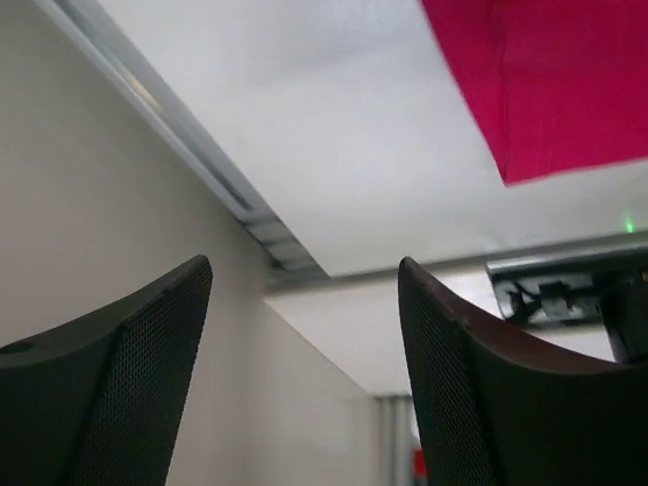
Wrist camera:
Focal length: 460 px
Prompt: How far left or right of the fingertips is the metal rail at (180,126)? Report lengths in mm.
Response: left: 84 mm

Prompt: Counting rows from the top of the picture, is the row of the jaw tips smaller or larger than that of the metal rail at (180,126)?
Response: larger

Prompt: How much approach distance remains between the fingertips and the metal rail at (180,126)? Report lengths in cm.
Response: 14.4 cm

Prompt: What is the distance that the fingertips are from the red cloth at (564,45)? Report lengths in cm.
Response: 15.5 cm

